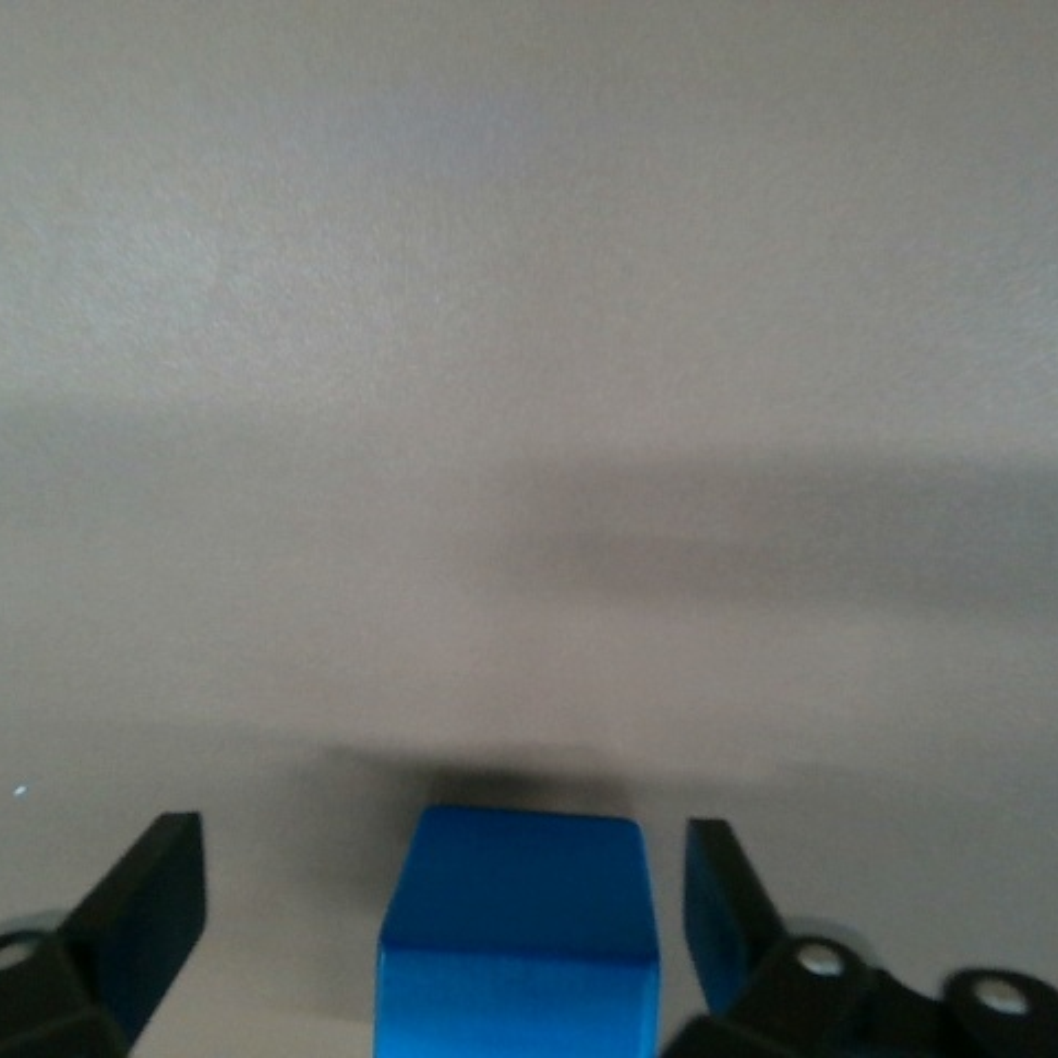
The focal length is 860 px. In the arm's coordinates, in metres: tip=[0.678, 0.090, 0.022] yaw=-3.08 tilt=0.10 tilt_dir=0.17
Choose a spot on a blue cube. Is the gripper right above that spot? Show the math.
Blue cube: pixel (516, 926)
Spot straight below the gripper: (458, 829)
Error right in the image ≈ 0.013 m
Error up in the image ≈ -0.006 m
Image right, in the arm's axes = (cos(yaw), sin(yaw)) = (cos(-3.08), sin(-3.08)) = (-0.998, -0.062)
Image up, in the arm's axes = (-sin(yaw), cos(yaw)) = (0.062, -0.998)
Move = error right × image right + error up × image up = 0.013 × (-0.998, -0.062) + (-0.006) × (0.062, -0.998) = (-0.013, 0.005) m
Goal = tip + move = (0.678, 0.090) + (-0.013, 0.005) = (0.665, 0.095) m
Length of the move = √((-0.013)² + 0.005²) = 0.014 m
Lined up (within 0.02 m)? 0.014 < 0.02, so yes
